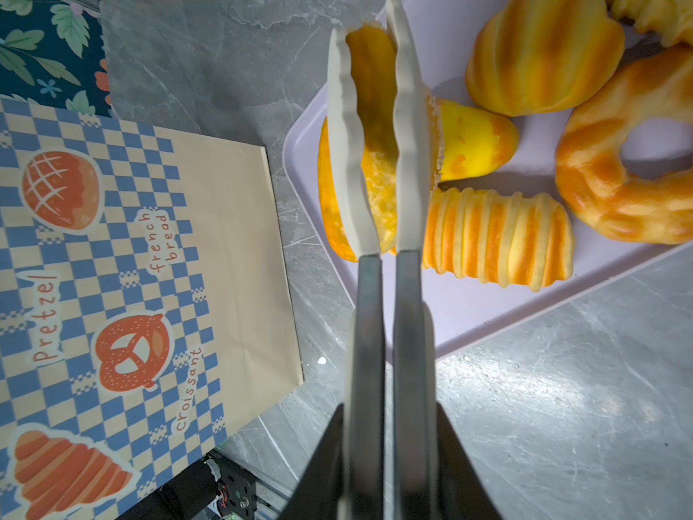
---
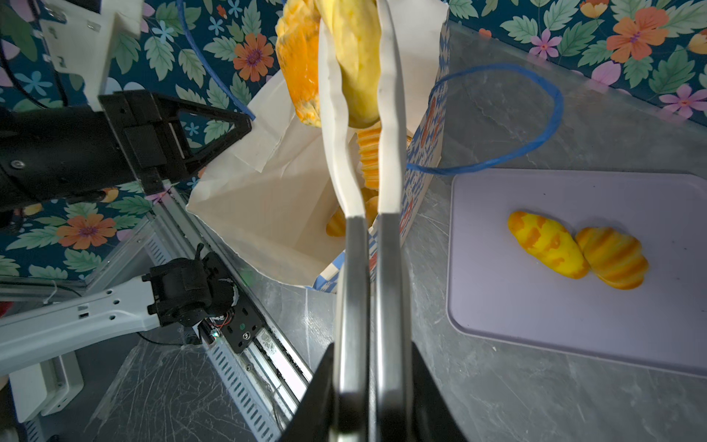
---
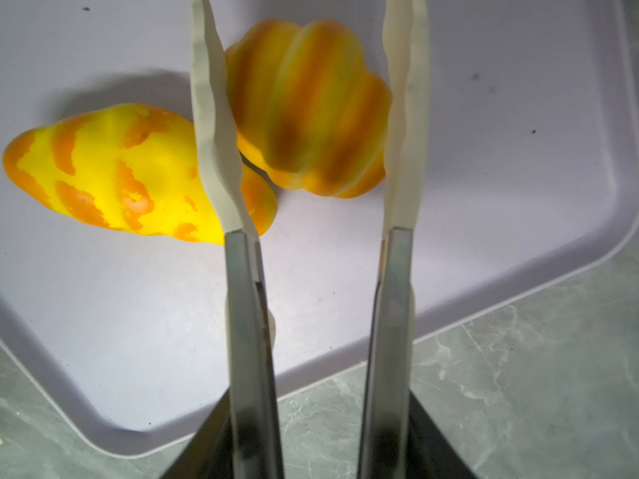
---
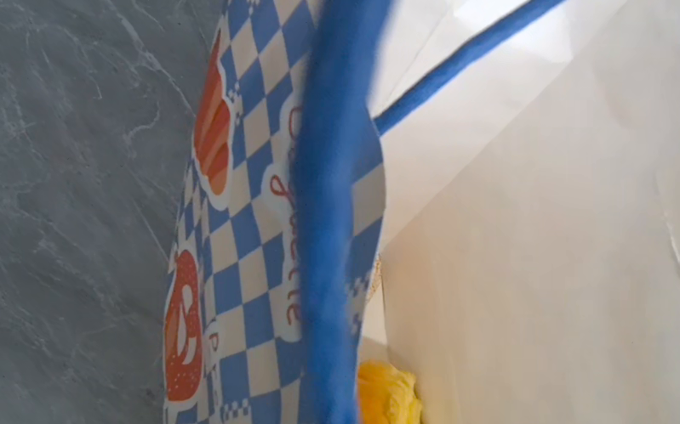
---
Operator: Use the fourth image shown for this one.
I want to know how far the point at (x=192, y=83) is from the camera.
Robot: Approx. 441 millimetres.
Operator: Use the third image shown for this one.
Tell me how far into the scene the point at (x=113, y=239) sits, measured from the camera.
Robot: Approx. 161 millimetres.
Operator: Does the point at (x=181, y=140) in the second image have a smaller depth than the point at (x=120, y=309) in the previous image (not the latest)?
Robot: No.
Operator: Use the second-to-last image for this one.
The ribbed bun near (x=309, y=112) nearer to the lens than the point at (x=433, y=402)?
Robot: Yes.
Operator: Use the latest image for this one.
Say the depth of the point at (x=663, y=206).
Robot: Approx. 203 millimetres.
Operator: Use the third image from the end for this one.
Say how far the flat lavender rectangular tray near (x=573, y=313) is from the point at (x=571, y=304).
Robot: Approx. 12 millimetres.
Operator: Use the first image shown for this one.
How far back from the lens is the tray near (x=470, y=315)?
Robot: Approx. 245 millimetres.
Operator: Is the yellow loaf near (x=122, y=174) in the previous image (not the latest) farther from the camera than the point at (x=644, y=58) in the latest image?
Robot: No.
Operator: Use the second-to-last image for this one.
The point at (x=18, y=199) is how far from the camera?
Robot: Approx. 154 millimetres.
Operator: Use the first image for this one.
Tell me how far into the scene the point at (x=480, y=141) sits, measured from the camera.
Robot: Approx. 194 millimetres.
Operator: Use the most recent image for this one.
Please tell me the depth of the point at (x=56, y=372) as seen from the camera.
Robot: Approx. 321 millimetres.
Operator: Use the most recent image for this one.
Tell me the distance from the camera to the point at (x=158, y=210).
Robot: Approx. 387 millimetres.
